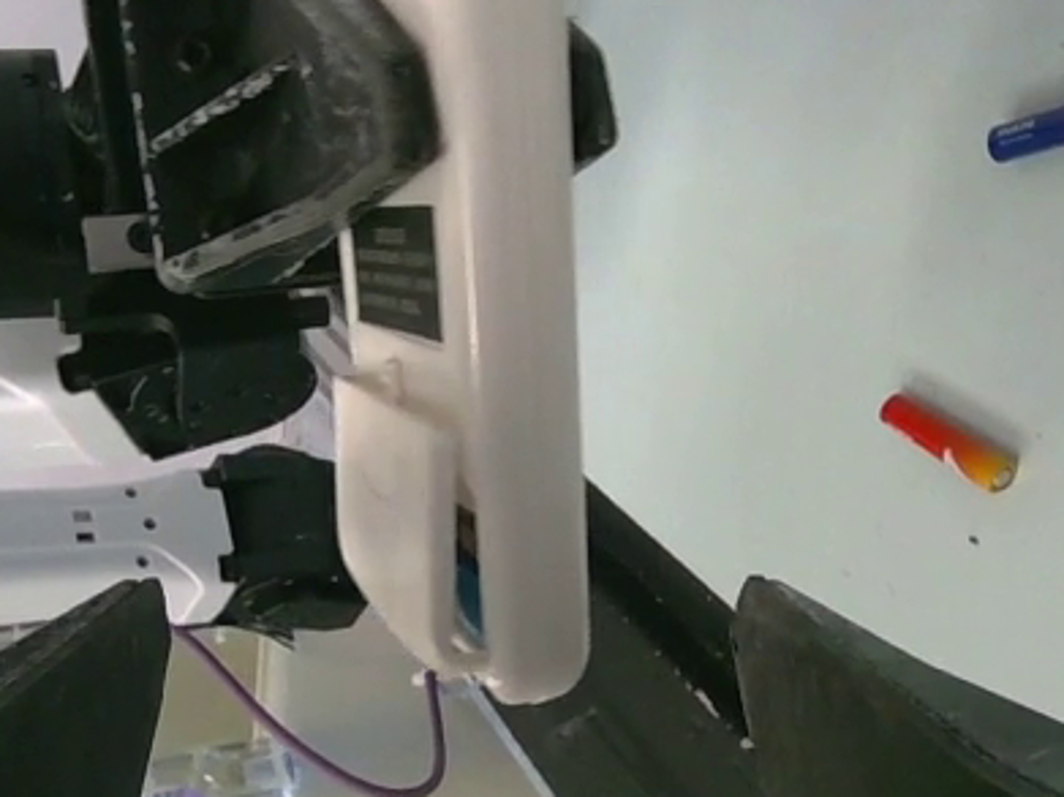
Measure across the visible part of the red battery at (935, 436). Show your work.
Actual size ~ 4.4 cm
Edges: (883, 406), (1013, 480)
Apparent size = sqrt((1013 - 883)**2 + (480 - 406)**2) = 150 px
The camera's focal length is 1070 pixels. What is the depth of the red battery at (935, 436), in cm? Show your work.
Depth = focal length * actual size / apparent size = 1070 * 4.4 / 150 = 31.4 cm
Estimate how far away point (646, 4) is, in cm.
42.3
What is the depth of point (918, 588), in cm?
33.1
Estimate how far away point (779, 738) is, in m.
0.13
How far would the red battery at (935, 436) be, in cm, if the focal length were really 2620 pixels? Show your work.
Depth = focal length * actual size / apparent size = 2620 * 4.4 / 150 = 76.9 cm
